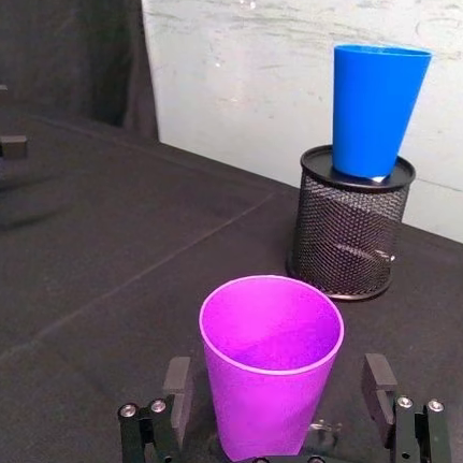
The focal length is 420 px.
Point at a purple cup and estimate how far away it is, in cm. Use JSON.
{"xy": [272, 330], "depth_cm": 22.3}
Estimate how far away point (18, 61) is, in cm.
78.6
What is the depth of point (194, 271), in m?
0.356
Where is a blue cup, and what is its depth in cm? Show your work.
Position in the image: (377, 82)
Edge pixels: (334, 110), (411, 114)
Size in pixels = sqrt((411 - 334)^2 + (114 - 110)^2) = 77 px
Actual size ≈ 4.9 cm
Depth = focal length * actual size / size in pixels = 420 * 4.9 / 77 = 26.7 cm
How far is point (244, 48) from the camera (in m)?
0.819
